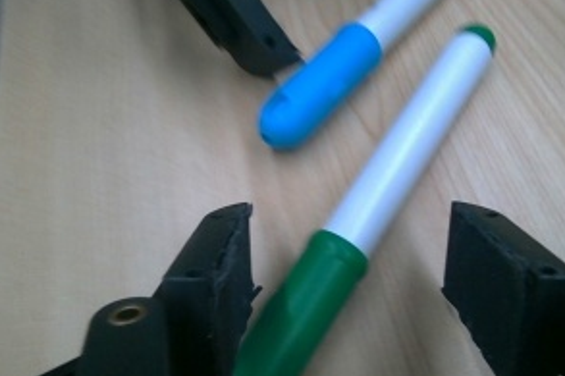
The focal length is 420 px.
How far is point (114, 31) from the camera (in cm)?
15.7
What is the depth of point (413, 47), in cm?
14.8
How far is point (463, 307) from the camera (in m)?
0.09
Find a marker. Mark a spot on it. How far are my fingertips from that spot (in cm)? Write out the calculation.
Where the fingertips would meet: at (346, 229), depth: about 11.2 cm
Marker: at (284, 336), depth: about 9.4 cm
Forward = object depth - fingertip depth = 9.4 - 11.2 = -1.8 cm
Right of the fingertips: about -1.5 cm
Down from the fingertips: about 2.3 cm
Distance = sqrt(forward^2 + right^2 + down^2) = sqrt((-1.8)^2 + (-1.5)^2 + 2.3^2) = 3.3 cm
